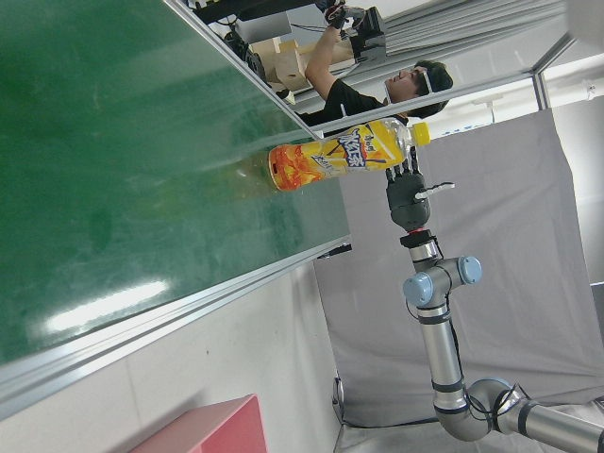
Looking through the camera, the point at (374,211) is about 1624 millimetres away.
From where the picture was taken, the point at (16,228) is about 183 millimetres away.
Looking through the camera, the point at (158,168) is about 306 millimetres away.
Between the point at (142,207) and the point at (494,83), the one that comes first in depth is the point at (142,207).
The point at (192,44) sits 417 millimetres from the camera.
